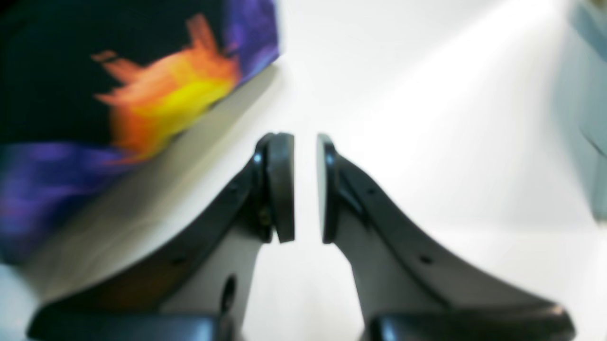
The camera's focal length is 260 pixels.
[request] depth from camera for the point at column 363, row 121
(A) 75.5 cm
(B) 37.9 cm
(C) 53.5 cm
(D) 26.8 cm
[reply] D
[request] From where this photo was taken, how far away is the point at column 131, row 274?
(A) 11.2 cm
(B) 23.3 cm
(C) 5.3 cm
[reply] C
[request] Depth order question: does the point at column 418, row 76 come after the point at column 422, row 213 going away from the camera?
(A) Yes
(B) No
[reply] A
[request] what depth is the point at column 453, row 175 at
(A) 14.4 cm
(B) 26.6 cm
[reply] B
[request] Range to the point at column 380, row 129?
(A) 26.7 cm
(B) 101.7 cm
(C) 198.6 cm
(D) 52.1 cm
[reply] A
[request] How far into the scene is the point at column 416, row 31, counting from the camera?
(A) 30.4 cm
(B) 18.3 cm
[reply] A
